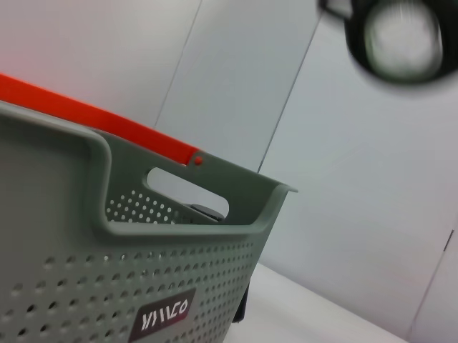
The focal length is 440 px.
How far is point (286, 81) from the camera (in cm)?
91.5
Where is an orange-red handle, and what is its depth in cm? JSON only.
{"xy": [16, 92], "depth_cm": 39.9}
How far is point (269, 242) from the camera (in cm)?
90.4
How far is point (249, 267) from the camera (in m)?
0.361
